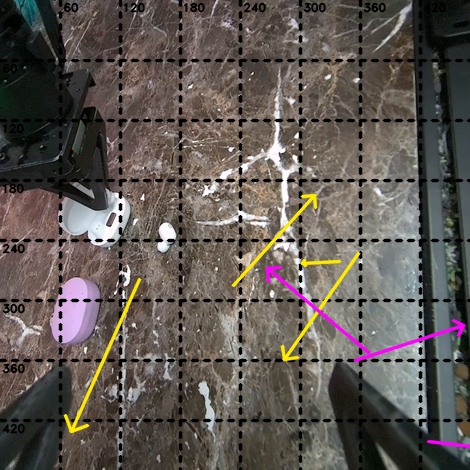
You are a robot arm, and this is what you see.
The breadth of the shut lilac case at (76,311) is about two inches.
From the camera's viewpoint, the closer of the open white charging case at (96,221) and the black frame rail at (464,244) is the black frame rail.
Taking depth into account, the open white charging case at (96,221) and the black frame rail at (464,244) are twelve inches apart.
